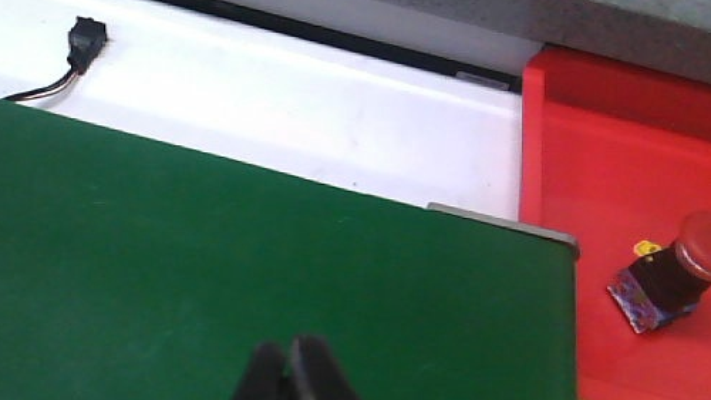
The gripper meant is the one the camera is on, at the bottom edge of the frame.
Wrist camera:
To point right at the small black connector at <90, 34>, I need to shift 0.135m left and 0.012m up.
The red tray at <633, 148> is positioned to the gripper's right.
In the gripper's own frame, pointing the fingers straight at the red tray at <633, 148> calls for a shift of 0.236m right and 0.064m down.
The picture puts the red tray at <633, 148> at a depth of 0.487m.
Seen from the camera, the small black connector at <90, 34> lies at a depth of 0.471m.
